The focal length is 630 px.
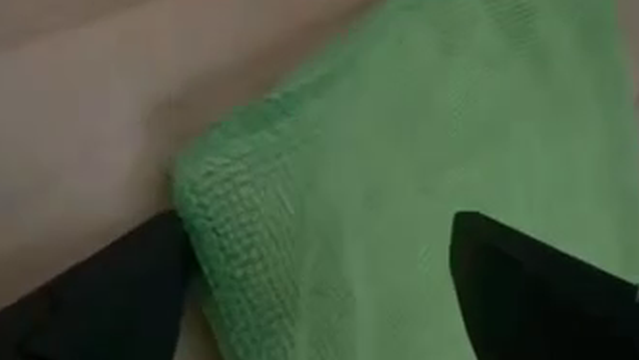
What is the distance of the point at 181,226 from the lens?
10.2cm

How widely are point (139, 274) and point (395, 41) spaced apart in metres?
0.083

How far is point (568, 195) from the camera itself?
208mm

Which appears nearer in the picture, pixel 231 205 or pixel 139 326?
pixel 139 326

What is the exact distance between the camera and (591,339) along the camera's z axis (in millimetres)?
72

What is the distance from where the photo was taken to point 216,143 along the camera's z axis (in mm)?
102

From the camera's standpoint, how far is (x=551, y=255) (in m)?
0.089

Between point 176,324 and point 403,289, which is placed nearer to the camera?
point 176,324

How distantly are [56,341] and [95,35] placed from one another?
48 millimetres

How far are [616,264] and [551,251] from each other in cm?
16.9

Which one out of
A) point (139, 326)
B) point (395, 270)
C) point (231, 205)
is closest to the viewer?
point (139, 326)

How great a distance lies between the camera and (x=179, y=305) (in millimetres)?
100

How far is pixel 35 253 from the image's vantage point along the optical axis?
86 millimetres

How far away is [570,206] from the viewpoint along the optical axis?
8.25 inches

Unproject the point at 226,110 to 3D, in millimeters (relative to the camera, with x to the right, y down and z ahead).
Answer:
(-17, -12, 110)

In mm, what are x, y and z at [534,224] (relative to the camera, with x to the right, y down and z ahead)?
(63, 13, 191)

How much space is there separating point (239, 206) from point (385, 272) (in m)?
0.045

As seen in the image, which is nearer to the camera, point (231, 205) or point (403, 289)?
point (231, 205)

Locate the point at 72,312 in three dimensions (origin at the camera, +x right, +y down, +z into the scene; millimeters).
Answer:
(-27, 14, 66)

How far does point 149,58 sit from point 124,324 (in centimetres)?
4.3

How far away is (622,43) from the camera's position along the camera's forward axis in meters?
0.238

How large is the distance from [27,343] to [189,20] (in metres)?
0.060

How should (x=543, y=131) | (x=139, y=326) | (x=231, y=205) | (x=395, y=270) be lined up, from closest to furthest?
(x=139, y=326) → (x=231, y=205) → (x=395, y=270) → (x=543, y=131)
